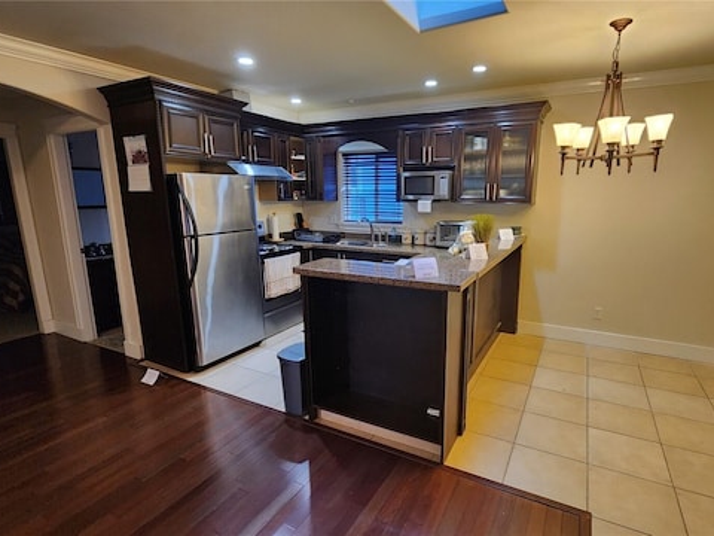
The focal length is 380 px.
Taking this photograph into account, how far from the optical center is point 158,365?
361cm

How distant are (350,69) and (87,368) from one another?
3547 mm

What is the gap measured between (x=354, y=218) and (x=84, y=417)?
3.34 meters

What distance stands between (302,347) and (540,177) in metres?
2.88

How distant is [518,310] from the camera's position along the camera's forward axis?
13.4 ft

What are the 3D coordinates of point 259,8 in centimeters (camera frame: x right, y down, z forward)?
(-54, -146, 217)

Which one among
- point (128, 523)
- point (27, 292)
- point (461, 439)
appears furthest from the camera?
point (27, 292)

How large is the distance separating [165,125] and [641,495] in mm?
3900

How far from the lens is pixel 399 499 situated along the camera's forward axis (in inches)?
76.3

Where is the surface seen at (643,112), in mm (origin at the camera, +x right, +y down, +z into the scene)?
(2588, -1401, 3240)

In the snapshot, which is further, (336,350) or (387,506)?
(336,350)

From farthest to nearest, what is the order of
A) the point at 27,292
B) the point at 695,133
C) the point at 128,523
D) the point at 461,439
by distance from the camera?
the point at 27,292
the point at 695,133
the point at 461,439
the point at 128,523

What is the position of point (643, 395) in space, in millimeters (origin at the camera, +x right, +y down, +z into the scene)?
(2222, 985, 2782)

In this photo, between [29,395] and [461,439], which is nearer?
[461,439]

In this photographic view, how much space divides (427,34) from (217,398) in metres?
3.02

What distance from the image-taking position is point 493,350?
3.69m

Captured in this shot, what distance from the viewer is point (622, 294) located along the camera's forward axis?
3.55 m

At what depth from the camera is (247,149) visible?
13.0 ft

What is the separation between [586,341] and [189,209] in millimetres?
3983

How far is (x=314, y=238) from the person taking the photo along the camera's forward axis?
481 centimetres

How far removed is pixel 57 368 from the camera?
3628mm

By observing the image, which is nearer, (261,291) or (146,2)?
(146,2)

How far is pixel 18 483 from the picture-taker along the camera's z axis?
221cm
